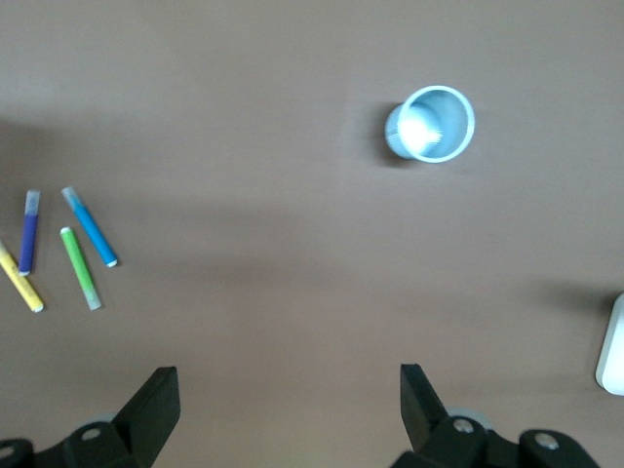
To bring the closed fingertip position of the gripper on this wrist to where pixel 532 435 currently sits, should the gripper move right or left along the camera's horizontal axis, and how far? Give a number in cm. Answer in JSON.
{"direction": "right", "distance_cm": 6.9}

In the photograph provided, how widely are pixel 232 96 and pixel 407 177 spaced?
0.911ft

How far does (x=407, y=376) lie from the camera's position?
0.140 metres

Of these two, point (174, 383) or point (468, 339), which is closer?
point (174, 383)

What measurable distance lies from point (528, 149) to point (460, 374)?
0.363m

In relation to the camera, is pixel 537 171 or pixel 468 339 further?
pixel 468 339

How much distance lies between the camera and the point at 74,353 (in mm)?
611

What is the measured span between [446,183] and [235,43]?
361 millimetres

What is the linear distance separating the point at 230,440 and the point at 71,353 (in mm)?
299

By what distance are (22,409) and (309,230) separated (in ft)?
1.885

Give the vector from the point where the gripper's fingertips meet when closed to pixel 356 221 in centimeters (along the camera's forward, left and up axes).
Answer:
(40.2, -7.4, 8.0)

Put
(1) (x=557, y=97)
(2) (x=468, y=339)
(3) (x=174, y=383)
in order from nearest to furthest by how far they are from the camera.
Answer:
1. (3) (x=174, y=383)
2. (1) (x=557, y=97)
3. (2) (x=468, y=339)

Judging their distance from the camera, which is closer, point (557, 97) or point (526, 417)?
point (557, 97)

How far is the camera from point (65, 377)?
0.620m

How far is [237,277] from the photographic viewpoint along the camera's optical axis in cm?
58.3

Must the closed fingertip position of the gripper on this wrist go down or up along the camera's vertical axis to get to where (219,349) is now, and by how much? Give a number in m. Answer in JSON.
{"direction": "down", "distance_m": 0.124}

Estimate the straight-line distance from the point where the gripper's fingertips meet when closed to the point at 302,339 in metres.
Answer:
0.449

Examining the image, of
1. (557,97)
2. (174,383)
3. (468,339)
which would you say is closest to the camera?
(174,383)

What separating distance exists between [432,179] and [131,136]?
1.462ft

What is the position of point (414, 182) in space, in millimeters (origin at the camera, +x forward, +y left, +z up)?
(554, -148, 78)

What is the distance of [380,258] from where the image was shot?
1.885 ft

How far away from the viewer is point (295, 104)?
537mm

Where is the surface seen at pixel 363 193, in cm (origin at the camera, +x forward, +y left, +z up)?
(55.8, -7.2, 6.2)

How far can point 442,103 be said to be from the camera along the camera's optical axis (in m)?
0.489

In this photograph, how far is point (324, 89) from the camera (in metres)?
0.533

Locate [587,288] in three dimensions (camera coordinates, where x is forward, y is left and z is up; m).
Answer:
(0.577, -0.422, -0.081)

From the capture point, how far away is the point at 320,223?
567 mm
